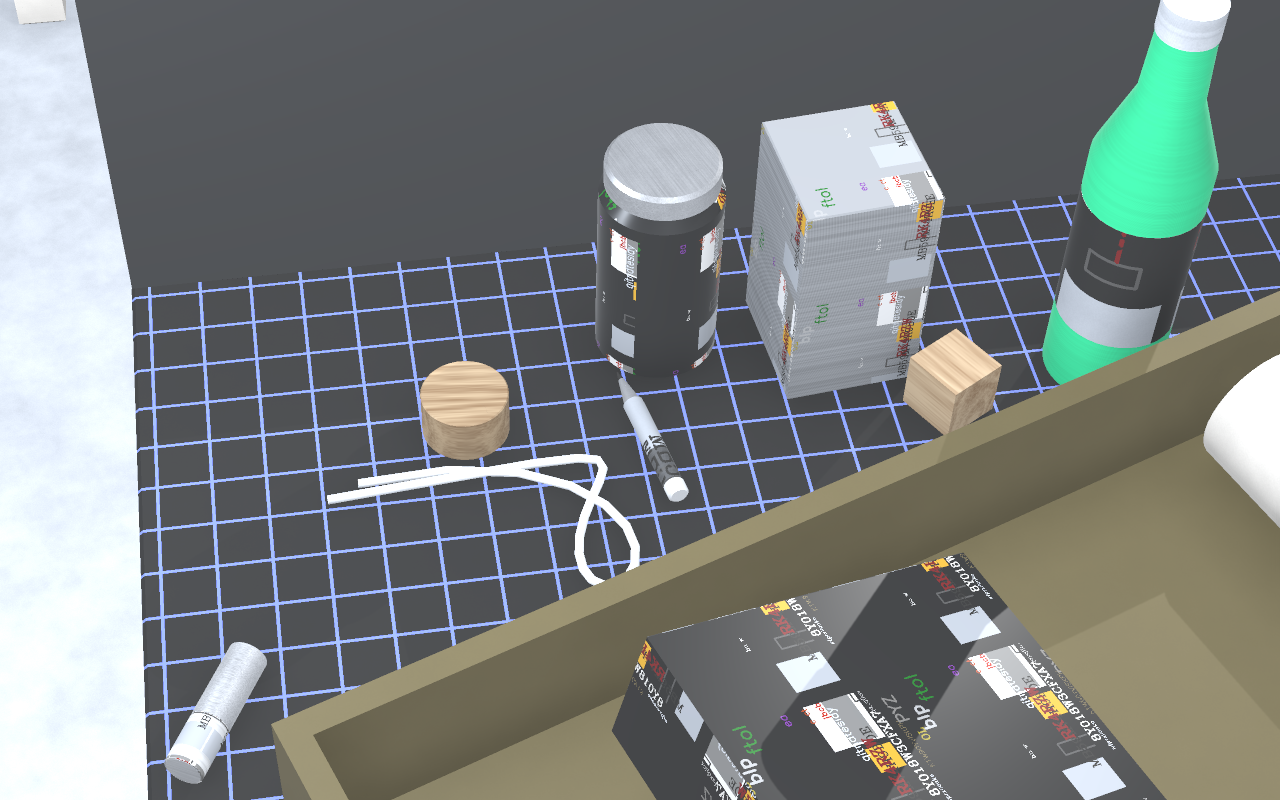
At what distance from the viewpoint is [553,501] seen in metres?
1.080

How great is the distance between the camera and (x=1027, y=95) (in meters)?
1.304

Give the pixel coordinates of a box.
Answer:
(841,247)

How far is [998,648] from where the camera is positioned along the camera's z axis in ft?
3.115

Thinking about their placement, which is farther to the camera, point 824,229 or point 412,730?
point 824,229

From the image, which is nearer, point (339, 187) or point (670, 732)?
point (670, 732)

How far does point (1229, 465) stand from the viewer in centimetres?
106.8

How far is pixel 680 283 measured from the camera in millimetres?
1080

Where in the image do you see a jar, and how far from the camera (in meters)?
(659,249), 1.061 meters

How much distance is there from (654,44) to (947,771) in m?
0.495

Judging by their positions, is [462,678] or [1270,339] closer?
[462,678]

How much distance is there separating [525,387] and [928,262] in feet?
0.694

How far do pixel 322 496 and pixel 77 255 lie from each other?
1.203 m

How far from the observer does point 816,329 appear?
1.094 metres

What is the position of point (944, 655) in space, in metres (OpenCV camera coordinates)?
(0.128, 0.107, 0.938)

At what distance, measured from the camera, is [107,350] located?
2.113m

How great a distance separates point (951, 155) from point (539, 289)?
29.6cm

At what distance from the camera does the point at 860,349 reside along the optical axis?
1114mm

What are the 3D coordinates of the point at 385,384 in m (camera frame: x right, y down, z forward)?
(-0.128, -0.008, 1.128)
